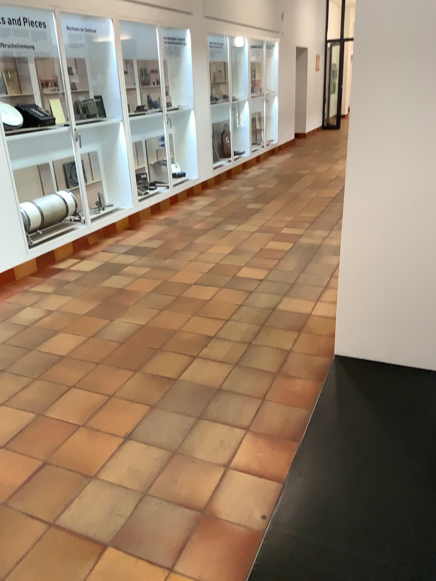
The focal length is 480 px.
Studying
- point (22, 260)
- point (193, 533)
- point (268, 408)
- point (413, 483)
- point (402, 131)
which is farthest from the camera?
point (22, 260)

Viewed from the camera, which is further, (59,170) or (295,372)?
(59,170)

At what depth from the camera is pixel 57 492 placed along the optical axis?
193 cm

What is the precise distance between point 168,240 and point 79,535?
349 cm

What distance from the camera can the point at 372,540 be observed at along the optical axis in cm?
168

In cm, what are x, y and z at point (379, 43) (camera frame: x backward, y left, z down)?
(-214, -72, -107)

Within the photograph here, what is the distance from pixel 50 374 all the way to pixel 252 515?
4.87 feet

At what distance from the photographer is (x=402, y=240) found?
239 centimetres

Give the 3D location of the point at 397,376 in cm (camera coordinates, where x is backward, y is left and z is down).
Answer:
(-256, -96, 49)

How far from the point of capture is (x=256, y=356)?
9.32 ft

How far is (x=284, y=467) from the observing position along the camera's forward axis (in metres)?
2.01

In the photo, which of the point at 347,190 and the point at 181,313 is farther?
the point at 181,313

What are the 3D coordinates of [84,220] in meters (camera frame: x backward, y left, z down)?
(-4.98, 1.37, -0.66)

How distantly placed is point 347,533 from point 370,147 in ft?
5.47

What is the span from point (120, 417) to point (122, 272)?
2036mm

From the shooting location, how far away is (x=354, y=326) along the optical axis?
2.68 m

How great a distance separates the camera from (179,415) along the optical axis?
2.36 metres

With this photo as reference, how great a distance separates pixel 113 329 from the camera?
3.23 metres

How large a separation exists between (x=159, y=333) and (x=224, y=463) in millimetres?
1250

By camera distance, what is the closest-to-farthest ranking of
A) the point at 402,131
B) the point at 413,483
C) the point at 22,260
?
the point at 413,483 < the point at 402,131 < the point at 22,260

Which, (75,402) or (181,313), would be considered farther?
(181,313)

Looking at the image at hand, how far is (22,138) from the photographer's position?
426cm

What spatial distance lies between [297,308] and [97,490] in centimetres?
191
